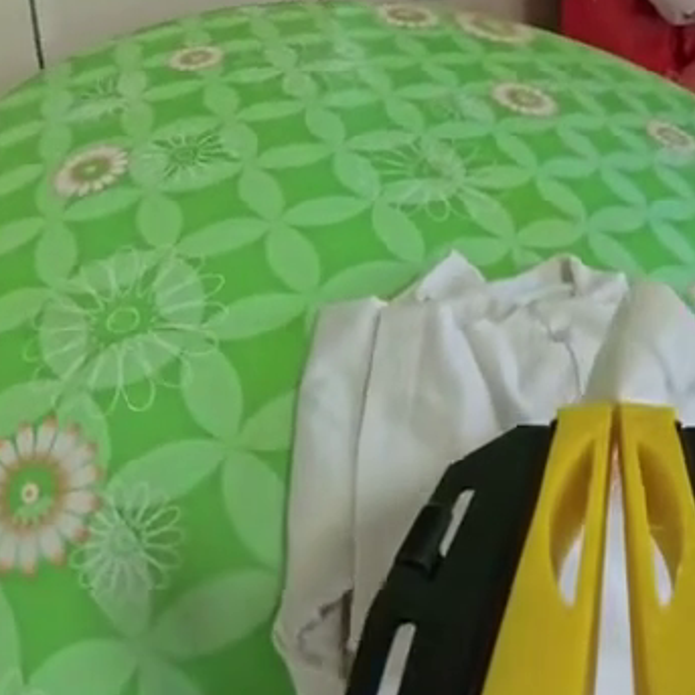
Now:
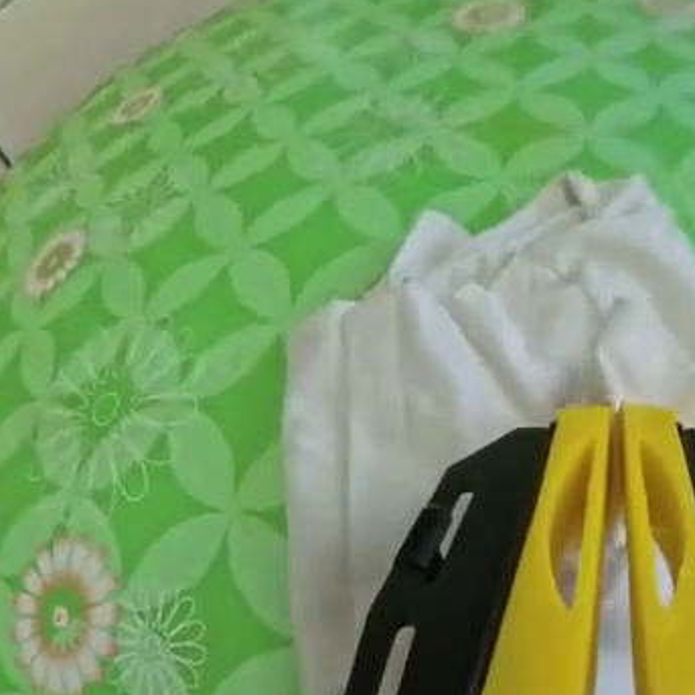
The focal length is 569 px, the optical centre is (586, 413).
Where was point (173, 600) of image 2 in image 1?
[158, 506]
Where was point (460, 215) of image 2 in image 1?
[477, 261]
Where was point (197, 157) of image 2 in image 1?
[249, 129]
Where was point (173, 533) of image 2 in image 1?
[168, 448]
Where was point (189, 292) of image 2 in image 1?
[224, 245]
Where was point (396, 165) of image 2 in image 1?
[428, 202]
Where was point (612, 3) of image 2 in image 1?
[626, 122]
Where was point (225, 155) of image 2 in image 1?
[277, 138]
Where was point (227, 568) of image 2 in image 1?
[219, 490]
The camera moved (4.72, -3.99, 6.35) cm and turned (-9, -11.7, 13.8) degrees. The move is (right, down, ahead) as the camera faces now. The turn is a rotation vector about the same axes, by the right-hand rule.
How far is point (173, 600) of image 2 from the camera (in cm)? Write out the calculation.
Same point in image 1: (158, 506)
Lens distortion: too large to triangulate
Estimated depth ≈ 22.8 cm
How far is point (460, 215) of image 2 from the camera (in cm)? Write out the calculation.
Same point in image 1: (477, 261)
Lens distortion: too large to triangulate
Estimated depth ≈ 34.6 cm
